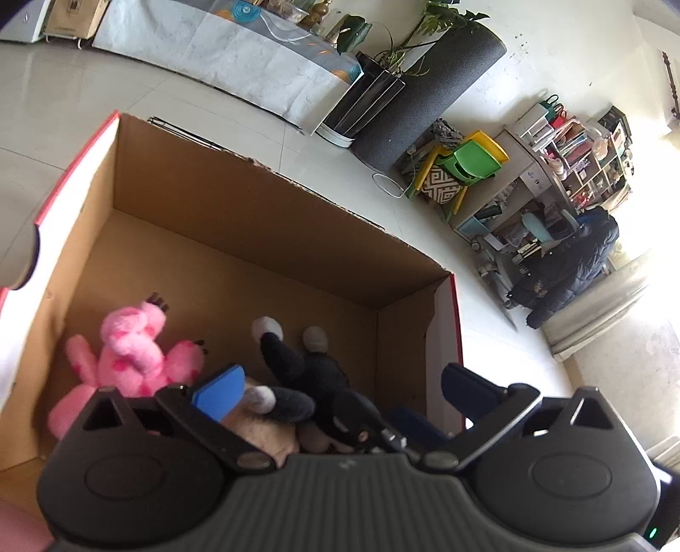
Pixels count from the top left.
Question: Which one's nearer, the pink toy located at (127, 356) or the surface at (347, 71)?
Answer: the pink toy located at (127, 356)

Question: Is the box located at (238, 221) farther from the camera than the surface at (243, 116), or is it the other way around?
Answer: the surface at (243, 116)

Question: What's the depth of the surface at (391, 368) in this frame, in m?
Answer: around 0.323 m

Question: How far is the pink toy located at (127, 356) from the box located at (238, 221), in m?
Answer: around 0.138 m

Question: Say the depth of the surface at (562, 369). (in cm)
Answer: around 199.3 cm

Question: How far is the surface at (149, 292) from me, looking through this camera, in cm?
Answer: around 22.6 cm

